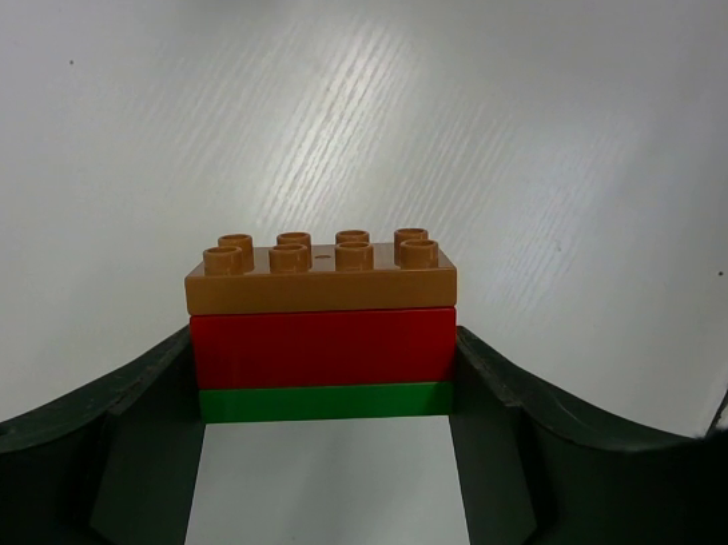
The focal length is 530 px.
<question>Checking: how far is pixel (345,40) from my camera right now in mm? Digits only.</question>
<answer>261</answer>
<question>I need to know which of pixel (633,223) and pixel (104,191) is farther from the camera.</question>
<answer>pixel (633,223)</answer>
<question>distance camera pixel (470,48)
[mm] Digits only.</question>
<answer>269</answer>
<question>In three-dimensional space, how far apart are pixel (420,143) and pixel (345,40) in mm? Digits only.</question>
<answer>63</answer>
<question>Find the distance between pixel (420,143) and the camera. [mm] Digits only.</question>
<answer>266</answer>
